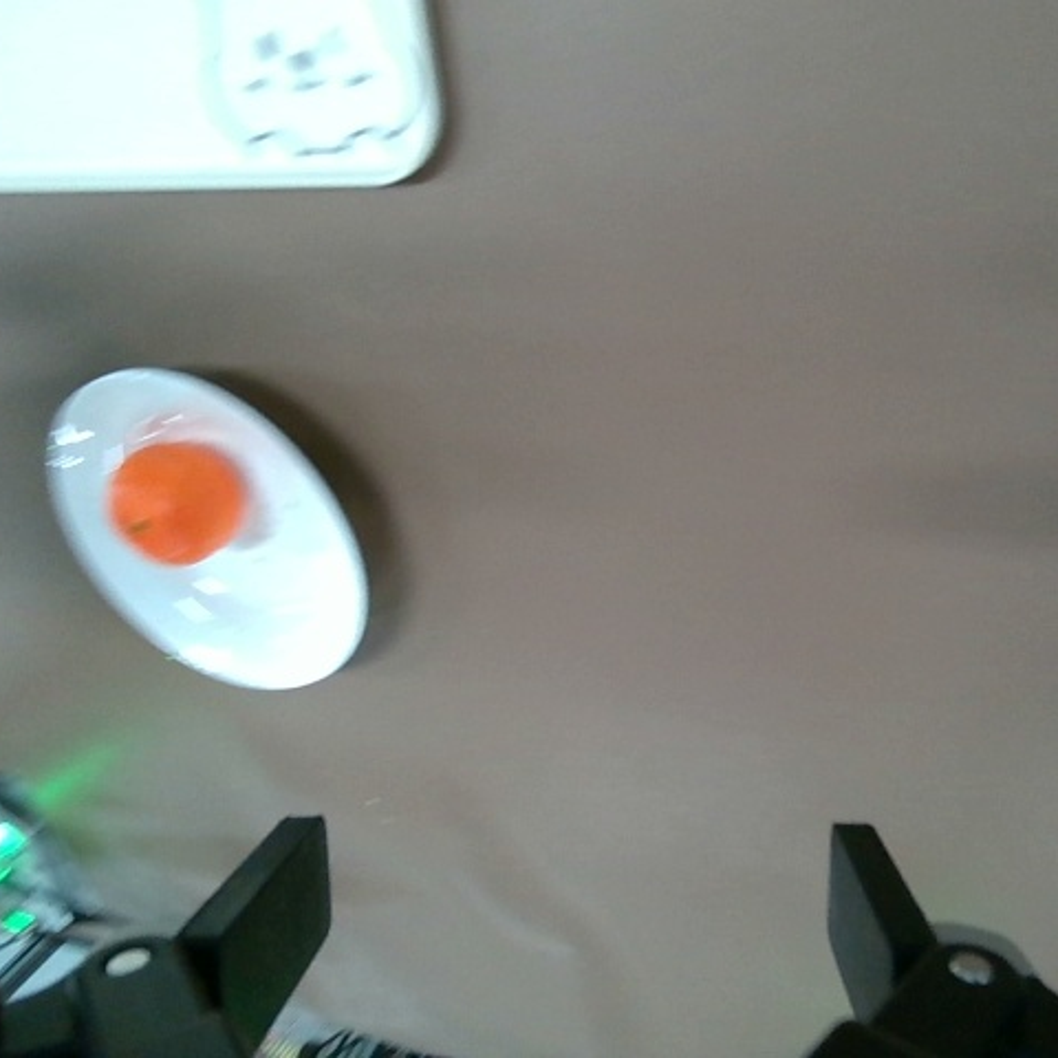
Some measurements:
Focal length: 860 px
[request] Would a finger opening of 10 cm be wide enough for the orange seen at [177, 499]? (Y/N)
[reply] Y
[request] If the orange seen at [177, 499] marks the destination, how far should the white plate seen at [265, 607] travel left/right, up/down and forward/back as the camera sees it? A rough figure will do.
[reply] Left by 1 cm, up by 7 cm and back by 9 cm
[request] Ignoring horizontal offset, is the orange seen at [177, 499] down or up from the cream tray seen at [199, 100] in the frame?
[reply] Down
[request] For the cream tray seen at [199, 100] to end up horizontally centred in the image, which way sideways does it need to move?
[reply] Right
